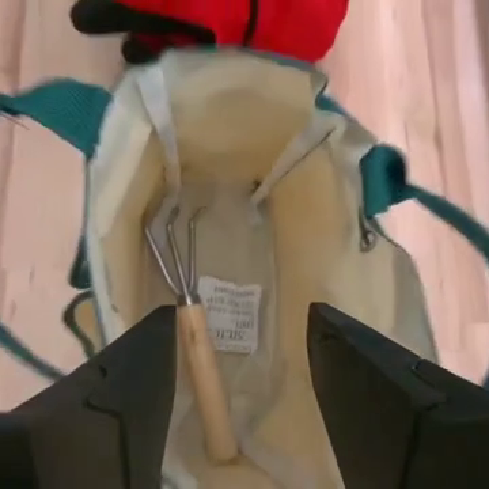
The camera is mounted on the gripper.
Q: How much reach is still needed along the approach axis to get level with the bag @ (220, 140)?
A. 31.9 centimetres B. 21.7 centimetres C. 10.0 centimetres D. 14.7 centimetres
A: D
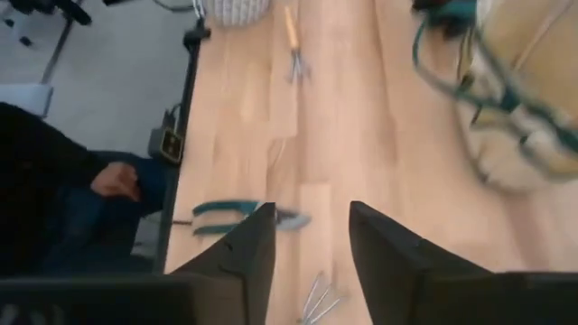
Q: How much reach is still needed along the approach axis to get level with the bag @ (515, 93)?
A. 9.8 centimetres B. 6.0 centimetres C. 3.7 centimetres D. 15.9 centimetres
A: D
